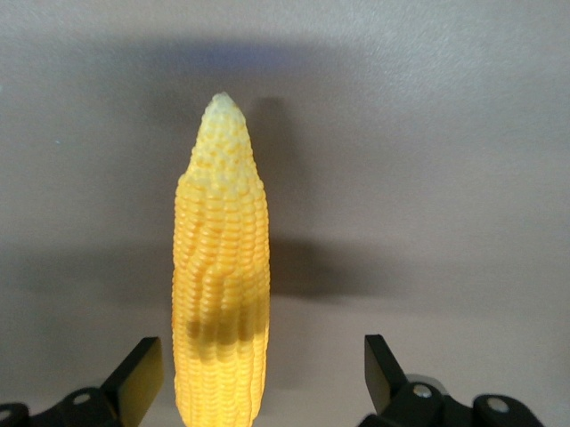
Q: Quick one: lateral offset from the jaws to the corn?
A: 1.6 centimeters left.
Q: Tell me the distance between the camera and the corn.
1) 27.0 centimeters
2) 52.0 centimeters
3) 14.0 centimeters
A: 3
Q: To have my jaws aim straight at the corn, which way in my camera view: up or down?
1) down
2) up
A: 2
